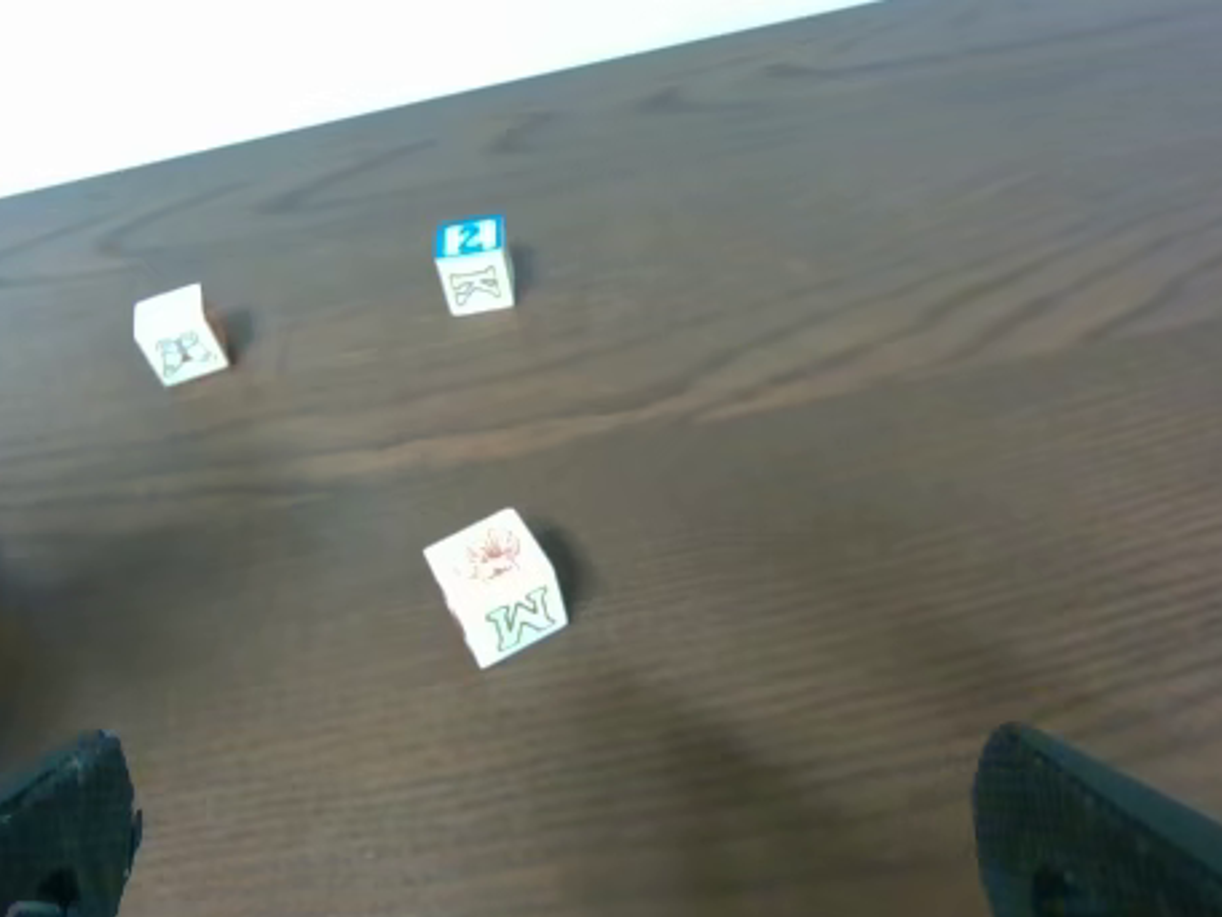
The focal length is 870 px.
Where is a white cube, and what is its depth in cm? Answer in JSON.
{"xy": [475, 269], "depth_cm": 37.3}
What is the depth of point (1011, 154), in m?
0.406
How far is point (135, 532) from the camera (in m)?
0.329
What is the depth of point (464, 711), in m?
0.254
